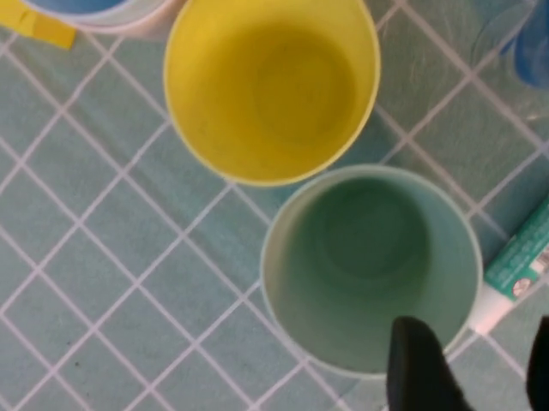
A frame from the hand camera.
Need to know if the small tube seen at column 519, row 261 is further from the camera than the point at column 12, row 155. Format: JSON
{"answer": false}
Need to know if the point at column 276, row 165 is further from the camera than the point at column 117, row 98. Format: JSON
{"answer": false}
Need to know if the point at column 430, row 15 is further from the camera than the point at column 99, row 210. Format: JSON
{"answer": false}
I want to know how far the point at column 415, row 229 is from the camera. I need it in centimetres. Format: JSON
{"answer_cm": 26.3}
